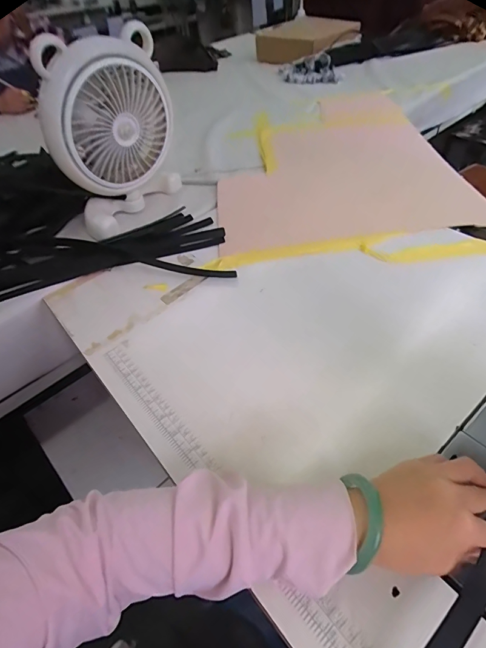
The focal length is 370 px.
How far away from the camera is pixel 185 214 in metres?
0.656

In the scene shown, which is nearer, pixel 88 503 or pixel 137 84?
pixel 88 503

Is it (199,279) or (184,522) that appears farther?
(199,279)

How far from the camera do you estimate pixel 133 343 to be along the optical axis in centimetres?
47.8

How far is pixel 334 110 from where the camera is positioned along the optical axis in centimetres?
100.1

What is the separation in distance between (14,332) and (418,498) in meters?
0.515

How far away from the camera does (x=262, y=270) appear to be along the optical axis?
0.524m

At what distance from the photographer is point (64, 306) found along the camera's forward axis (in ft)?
1.741

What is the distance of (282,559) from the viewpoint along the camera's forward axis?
268 mm

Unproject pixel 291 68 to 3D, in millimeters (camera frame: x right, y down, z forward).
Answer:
(157, -838, 1214)

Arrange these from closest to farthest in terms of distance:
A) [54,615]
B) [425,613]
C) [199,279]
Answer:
[54,615] → [425,613] → [199,279]

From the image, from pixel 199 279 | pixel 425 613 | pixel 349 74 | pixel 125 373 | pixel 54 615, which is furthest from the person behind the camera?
pixel 349 74

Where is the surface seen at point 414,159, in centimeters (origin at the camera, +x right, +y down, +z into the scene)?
(34.7, -33.4, 75.4)

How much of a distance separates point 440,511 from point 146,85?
26.98 inches

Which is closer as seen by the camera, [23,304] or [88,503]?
[88,503]

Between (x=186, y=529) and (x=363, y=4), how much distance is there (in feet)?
6.483

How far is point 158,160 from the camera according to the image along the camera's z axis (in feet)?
2.214

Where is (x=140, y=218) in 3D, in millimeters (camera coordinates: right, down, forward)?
(-203, -209, 733)

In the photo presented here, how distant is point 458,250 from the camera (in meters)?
0.545

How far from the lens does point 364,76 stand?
1.197m

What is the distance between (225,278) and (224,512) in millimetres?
331

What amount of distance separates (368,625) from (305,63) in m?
1.417
